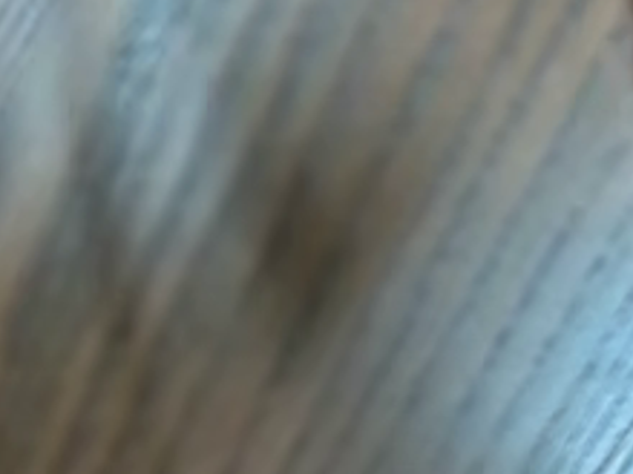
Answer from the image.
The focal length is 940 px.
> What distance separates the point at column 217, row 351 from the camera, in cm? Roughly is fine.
16 centimeters, roughly.
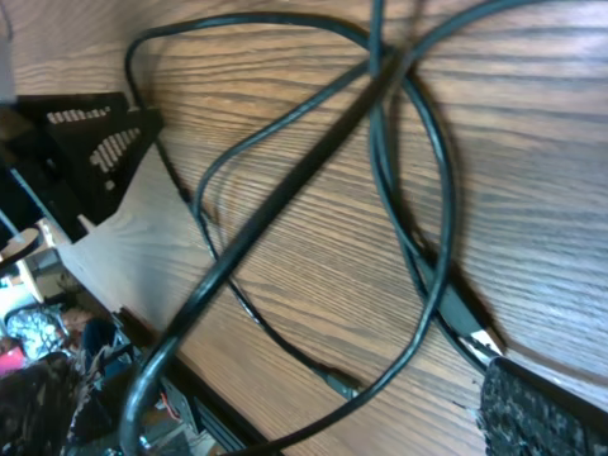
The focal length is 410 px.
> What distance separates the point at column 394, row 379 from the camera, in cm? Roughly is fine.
22 centimeters, roughly.
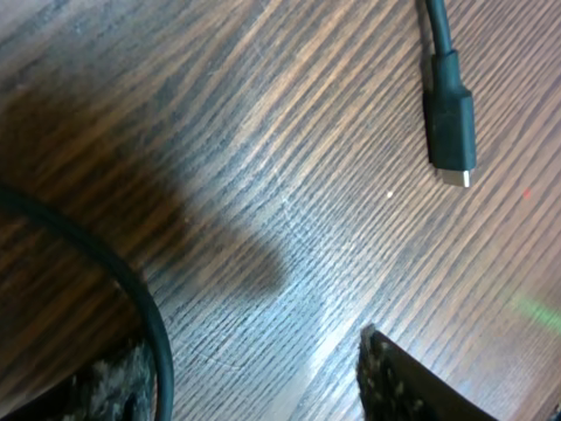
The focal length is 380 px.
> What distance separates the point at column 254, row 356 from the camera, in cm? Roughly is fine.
11 centimeters, roughly.
